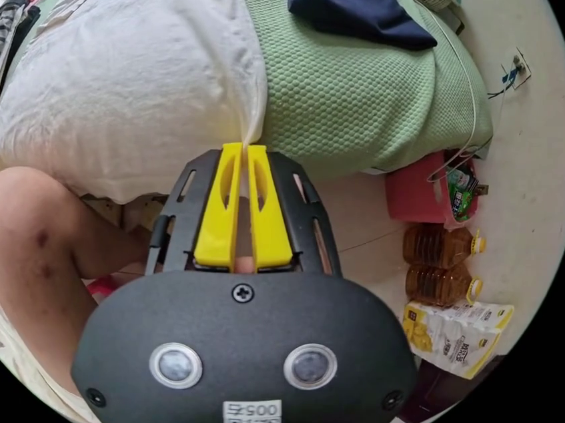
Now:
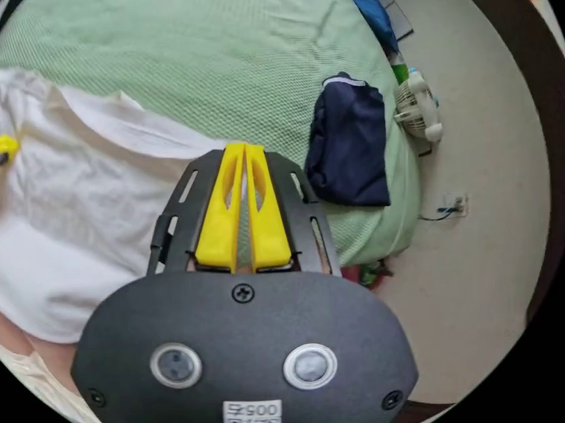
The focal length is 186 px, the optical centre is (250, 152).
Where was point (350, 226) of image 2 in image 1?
[398, 64]
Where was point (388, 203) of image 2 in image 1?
[434, 40]
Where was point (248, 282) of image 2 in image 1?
on the gripper
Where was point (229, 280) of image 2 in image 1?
on the gripper
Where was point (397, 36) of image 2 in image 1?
out of view
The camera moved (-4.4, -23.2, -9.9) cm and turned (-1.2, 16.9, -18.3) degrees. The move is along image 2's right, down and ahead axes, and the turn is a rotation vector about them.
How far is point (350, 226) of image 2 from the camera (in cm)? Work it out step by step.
Match in image 1: (398, 64)
Lens distortion: too large to triangulate
Estimated depth ≈ 35.8 cm
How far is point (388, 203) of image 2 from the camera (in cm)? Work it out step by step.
Match in image 1: (434, 40)
Lens distortion: too large to triangulate
Estimated depth ≈ 38.4 cm
